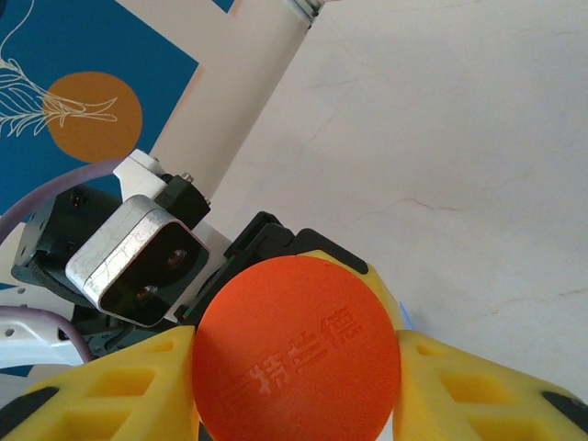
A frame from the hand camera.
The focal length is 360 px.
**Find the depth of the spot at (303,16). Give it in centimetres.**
76.5 cm

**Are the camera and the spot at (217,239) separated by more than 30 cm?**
no

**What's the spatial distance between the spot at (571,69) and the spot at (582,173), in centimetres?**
11.5 cm

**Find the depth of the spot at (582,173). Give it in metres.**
0.315 m

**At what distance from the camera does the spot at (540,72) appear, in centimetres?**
37.2 cm

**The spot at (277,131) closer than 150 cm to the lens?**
yes

